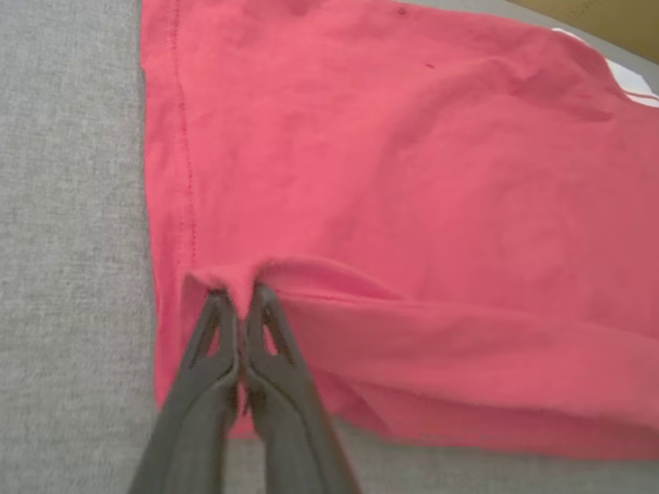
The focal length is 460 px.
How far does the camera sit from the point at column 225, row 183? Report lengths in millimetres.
around 172 millimetres

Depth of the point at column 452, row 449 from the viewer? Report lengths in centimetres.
around 17.9 centimetres

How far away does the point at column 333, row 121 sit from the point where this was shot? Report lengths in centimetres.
around 21.4 centimetres

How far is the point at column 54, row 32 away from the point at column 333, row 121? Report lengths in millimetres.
around 124 millimetres

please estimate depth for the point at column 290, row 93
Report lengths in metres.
around 0.209 metres

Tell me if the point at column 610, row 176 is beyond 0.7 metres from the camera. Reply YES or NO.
NO

